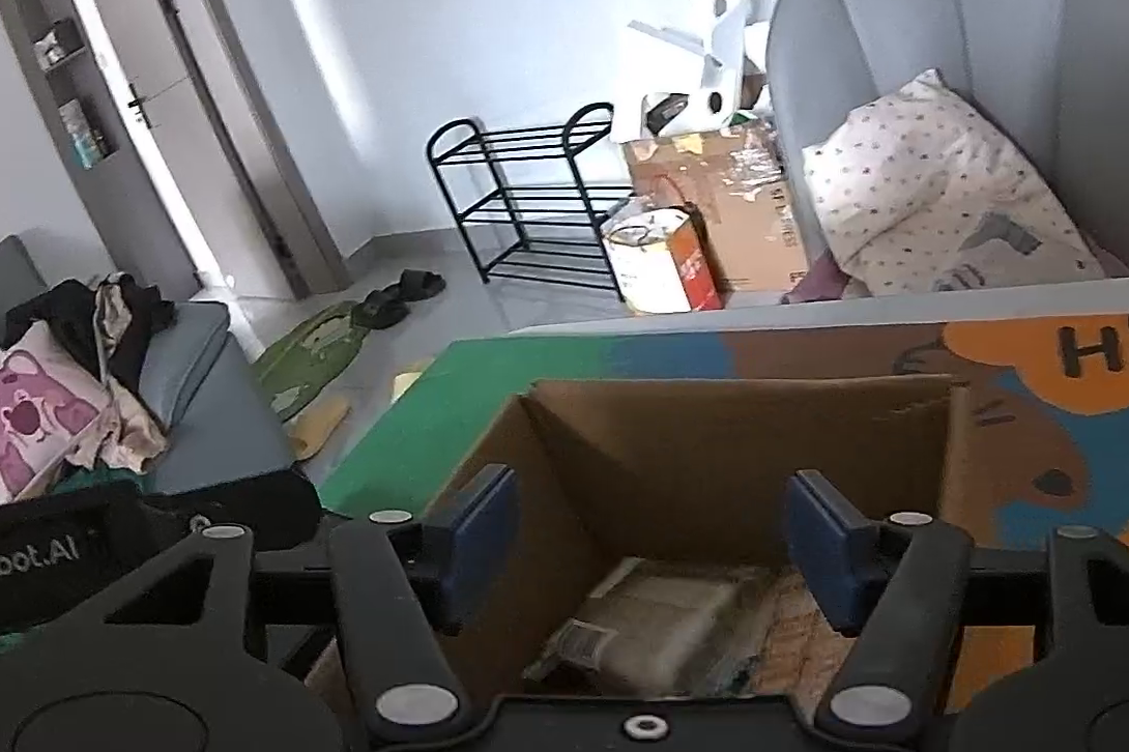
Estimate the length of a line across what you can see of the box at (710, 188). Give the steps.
Actual span ~ 39.5 cm
Edges: (697, 133), (736, 291)
Apparent span = sqrt((736 - 697)**2 + (291 - 133)**2) = 163 px
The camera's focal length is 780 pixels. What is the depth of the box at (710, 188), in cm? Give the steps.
Distance = focal length * actual span / apparent span = 780 * 39.5 / 163 = 189.0 cm
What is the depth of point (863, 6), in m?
0.863
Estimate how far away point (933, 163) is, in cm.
80.0
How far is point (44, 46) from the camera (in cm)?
274.4
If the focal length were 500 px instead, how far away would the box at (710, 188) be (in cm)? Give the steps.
Distance = focal length * actual span / apparent span = 500 * 39.5 / 163 = 121.2 cm
